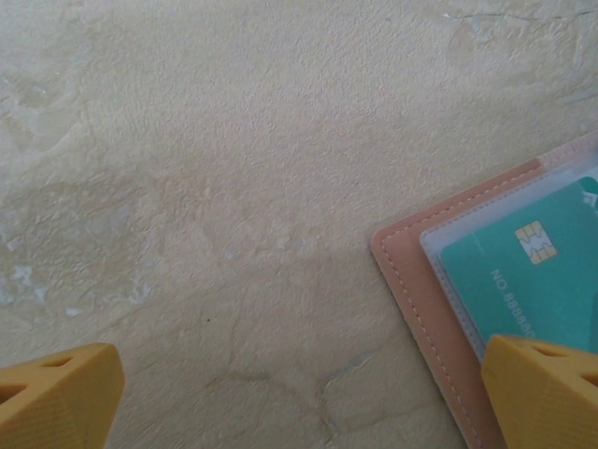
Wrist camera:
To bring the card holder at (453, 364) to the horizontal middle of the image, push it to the left.
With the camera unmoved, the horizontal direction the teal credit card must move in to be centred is left.
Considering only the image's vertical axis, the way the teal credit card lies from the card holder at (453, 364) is up.
